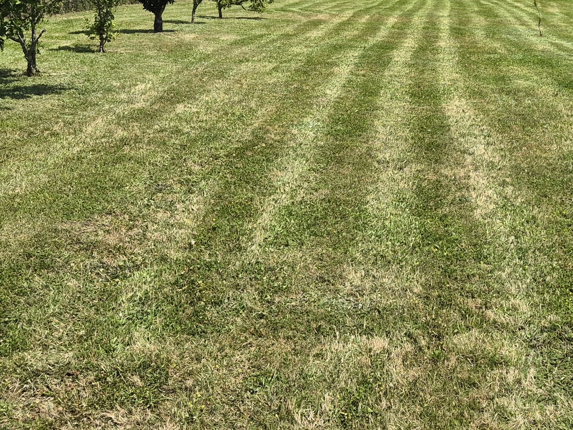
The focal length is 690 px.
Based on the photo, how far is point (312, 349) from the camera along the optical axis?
4.00m

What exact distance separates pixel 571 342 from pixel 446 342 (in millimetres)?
699

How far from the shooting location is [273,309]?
173 inches

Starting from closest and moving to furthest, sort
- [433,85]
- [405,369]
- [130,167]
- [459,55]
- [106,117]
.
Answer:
[405,369] → [130,167] → [106,117] → [433,85] → [459,55]

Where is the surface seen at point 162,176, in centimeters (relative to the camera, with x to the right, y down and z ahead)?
(-104, -38, 649)

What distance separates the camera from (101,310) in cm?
452

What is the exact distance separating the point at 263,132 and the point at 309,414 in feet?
15.1

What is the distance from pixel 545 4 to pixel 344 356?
26.6 m

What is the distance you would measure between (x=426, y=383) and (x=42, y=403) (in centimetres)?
183

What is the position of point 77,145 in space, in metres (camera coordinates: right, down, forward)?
(-1.99, -0.74, 7.39)

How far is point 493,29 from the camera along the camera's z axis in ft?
56.2

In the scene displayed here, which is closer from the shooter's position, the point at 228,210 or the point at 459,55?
the point at 228,210

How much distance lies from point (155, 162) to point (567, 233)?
382 centimetres

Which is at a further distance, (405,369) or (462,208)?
(462,208)

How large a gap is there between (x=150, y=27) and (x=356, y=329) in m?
14.8

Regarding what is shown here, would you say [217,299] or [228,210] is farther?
[228,210]

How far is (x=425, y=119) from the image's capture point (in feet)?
26.6

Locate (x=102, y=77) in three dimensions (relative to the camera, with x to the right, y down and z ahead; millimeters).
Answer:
(-2612, -2065, 10749)

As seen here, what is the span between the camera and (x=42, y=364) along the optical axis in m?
4.08

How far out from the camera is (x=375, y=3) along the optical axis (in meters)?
27.3

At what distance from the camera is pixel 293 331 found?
416cm

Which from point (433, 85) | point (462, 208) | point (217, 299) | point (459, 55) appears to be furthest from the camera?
point (459, 55)

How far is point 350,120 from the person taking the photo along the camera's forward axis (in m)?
8.18
